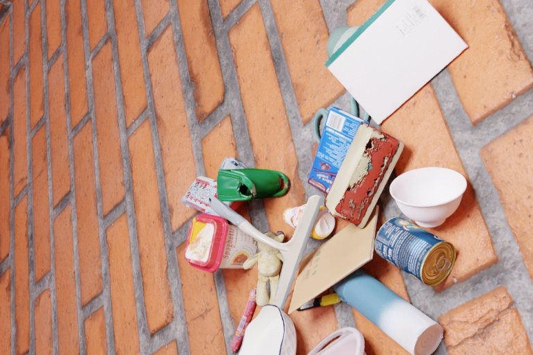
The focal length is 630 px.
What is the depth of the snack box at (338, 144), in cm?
118.8
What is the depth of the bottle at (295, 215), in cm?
120.9
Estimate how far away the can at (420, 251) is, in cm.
101.1
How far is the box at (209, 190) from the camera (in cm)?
143.5
